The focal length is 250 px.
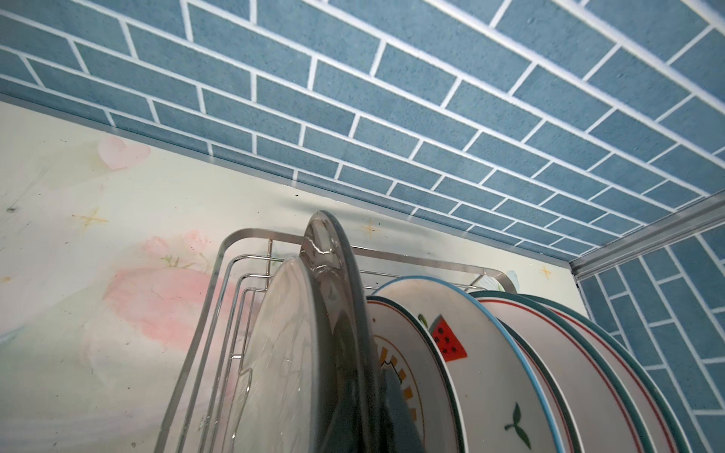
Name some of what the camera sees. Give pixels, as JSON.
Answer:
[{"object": "grey-white plate", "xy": [282, 353]}, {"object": "dark glossy plate", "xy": [333, 313]}]

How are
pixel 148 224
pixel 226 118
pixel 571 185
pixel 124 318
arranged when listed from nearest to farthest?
pixel 124 318 → pixel 148 224 → pixel 226 118 → pixel 571 185

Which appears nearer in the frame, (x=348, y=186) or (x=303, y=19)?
(x=303, y=19)

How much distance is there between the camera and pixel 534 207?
1.472 feet

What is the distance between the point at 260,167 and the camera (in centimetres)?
40.7

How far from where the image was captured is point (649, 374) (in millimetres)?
454

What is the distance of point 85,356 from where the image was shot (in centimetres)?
22.6

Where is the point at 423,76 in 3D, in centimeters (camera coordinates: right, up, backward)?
(6.1, 17.0, -28.6)

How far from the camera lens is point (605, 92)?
0.954 ft

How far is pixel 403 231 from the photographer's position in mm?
434

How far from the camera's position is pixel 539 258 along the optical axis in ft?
1.801

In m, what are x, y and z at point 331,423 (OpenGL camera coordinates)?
(-0.010, -0.047, -0.068)

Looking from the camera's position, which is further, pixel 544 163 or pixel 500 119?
pixel 544 163

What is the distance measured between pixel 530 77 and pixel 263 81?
0.304 meters

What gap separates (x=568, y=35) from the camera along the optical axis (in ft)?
0.821

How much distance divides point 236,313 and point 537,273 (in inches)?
20.81

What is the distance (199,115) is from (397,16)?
27.5cm

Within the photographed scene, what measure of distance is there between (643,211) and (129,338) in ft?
2.471
